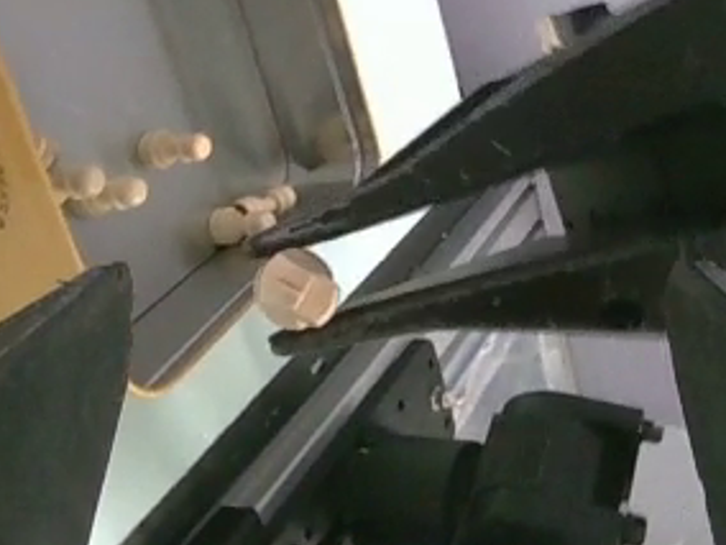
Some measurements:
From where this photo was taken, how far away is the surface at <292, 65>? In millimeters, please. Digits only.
445

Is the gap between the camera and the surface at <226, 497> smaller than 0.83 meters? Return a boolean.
True

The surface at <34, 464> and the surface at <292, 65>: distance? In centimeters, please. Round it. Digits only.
35

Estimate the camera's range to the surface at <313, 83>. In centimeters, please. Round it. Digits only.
44

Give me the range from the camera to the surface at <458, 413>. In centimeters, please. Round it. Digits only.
62

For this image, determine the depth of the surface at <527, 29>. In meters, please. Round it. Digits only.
0.69

